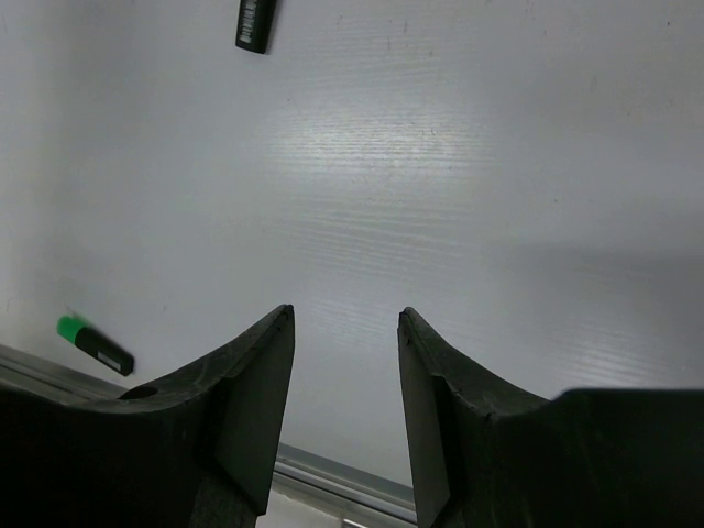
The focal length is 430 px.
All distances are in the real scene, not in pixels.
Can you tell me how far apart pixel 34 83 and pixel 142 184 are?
6.64 inches

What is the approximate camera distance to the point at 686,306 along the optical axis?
233 millimetres

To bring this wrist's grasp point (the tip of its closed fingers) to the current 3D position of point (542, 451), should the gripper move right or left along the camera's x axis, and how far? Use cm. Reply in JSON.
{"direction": "right", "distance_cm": 2.2}

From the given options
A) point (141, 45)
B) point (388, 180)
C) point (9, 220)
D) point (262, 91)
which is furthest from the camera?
point (9, 220)

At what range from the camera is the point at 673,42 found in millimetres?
211

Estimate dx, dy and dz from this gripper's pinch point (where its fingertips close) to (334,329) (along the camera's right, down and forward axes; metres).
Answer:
(-0.015, 0.034, 0.188)

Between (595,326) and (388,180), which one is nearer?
(595,326)

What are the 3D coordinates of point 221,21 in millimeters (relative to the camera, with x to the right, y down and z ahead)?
(-104, -178, 318)

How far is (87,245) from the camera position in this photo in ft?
1.474

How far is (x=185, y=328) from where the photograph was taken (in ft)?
1.352

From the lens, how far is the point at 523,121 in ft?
0.812

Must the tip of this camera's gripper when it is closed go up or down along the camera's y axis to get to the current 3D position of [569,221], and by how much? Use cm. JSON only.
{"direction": "up", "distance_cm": 4.2}

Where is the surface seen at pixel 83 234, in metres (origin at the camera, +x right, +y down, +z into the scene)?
(-0.292, -0.027, 0.448)

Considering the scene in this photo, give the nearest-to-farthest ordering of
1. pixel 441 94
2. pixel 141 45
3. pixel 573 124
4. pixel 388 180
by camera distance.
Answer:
1. pixel 573 124
2. pixel 441 94
3. pixel 388 180
4. pixel 141 45

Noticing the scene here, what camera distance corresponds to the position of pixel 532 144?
24.8 cm

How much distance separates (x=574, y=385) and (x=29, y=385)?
648 mm

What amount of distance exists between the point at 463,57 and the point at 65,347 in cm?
53.9

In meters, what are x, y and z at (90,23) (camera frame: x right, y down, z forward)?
(-0.238, -0.209, 0.375)

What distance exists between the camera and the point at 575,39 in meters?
0.228

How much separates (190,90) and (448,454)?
1.178 ft

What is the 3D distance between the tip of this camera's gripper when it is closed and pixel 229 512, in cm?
7.6

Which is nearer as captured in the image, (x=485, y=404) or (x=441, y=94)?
(x=485, y=404)

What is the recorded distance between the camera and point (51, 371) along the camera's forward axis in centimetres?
54.1

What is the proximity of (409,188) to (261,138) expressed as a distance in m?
0.124

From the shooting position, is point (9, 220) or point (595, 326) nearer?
point (595, 326)

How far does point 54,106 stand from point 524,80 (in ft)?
1.435

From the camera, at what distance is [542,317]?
0.268 m
